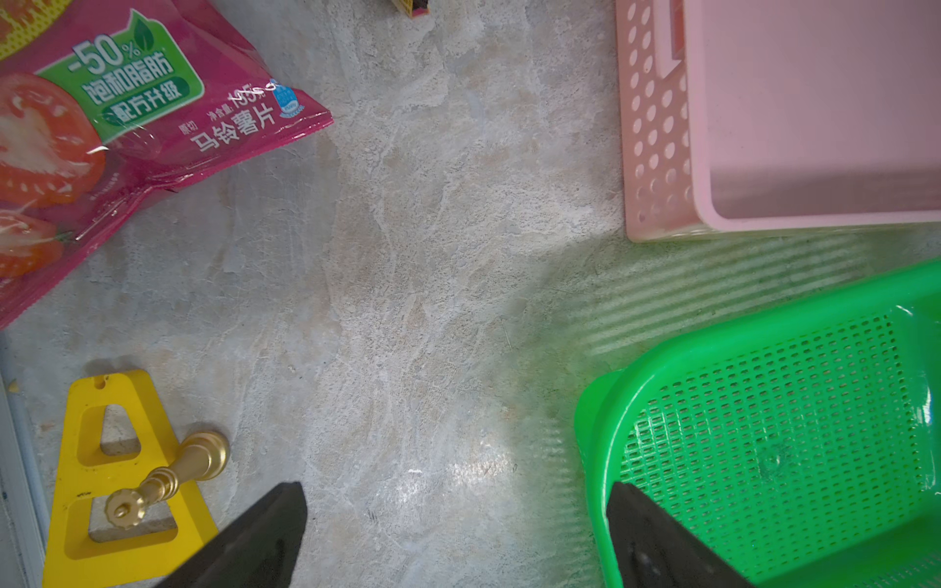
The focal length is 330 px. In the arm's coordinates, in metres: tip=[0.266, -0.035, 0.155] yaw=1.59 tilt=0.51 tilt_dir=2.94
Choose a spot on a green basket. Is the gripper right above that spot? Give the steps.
Green basket: pixel (766, 423)
Going straight down, the gripper lands at: (434, 385)
Offset right in the image ≈ 0.255 m
Offset up in the image ≈ -0.031 m
Image right, in the arm's axes = (cos(yaw), sin(yaw)) = (cos(1.59), sin(1.59)) = (-0.019, 1.000)
Image up, in the arm's axes = (-sin(yaw), cos(yaw)) = (-1.000, -0.019)
Move = offset right × image right + offset up × image up = 0.255 × (-0.019, 1.000) + (-0.031) × (-1.000, -0.019) = (0.026, 0.256) m
Goal = tip + move = (0.266, -0.035) + (0.026, 0.256) = (0.292, 0.221) m
Distance to move = √(0.026² + 0.256²) = 0.257 m
Lined up (within 0.02 m)? 0.257 ≥ 0.02, so no
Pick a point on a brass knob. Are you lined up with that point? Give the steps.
Brass knob: pixel (201, 460)
Going straight down, the gripper lands at: (434, 385)
Offset right in the image ≈ -0.147 m
Offset up in the image ≈ -0.036 m
Image right, in the arm's axes = (cos(yaw), sin(yaw)) = (cos(1.59), sin(1.59)) = (-0.019, 1.000)
Image up, in the arm's axes = (-sin(yaw), cos(yaw)) = (-1.000, -0.019)
Move = offset right × image right + offset up × image up = -0.147 × (-0.019, 1.000) + (-0.036) × (-1.000, -0.019) = (0.039, -0.146) m
Goal = tip + move = (0.266, -0.035) + (0.039, -0.146) = (0.305, -0.181) m
Distance to move = √(0.039² + (-0.146)²) = 0.151 m
Lined up (within 0.02 m)? 0.151 ≥ 0.02, so no
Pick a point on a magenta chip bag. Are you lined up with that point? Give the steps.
Magenta chip bag: pixel (142, 96)
Going straight down, the gripper lands at: (434, 385)
Offset right in the image ≈ -0.147 m
Offset up in the image ≈ 0.149 m
Image right, in the arm's axes = (cos(yaw), sin(yaw)) = (cos(1.59), sin(1.59)) = (-0.019, 1.000)
Image up, in the arm's axes = (-sin(yaw), cos(yaw)) = (-1.000, -0.019)
Move = offset right × image right + offset up × image up = -0.147 × (-0.019, 1.000) + 0.149 × (-1.000, -0.019) = (-0.146, -0.150) m
Goal = tip + move = (0.266, -0.035) + (-0.146, -0.150) = (0.120, -0.185) m
Distance to move = √((-0.146)² + (-0.150)²) = 0.209 m
Lined up (within 0.02 m)? 0.209 ≥ 0.02, so no
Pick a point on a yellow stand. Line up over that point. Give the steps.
Yellow stand: pixel (83, 562)
Going straight down, the gripper lands at: (434, 385)
Offset right in the image ≈ -0.217 m
Offset up in the image ≈ -0.094 m
Image right, in the arm's axes = (cos(yaw), sin(yaw)) = (cos(1.59), sin(1.59)) = (-0.019, 1.000)
Image up, in the arm's axes = (-sin(yaw), cos(yaw)) = (-1.000, -0.019)
Move = offset right × image right + offset up × image up = -0.217 × (-0.019, 1.000) + (-0.094) × (-1.000, -0.019) = (0.098, -0.215) m
Goal = tip + move = (0.266, -0.035) + (0.098, -0.215) = (0.364, -0.250) m
Distance to move = √(0.098² + (-0.215)²) = 0.236 m
Lined up already (within 0.02 m)? 0.236 ≥ 0.02, so no
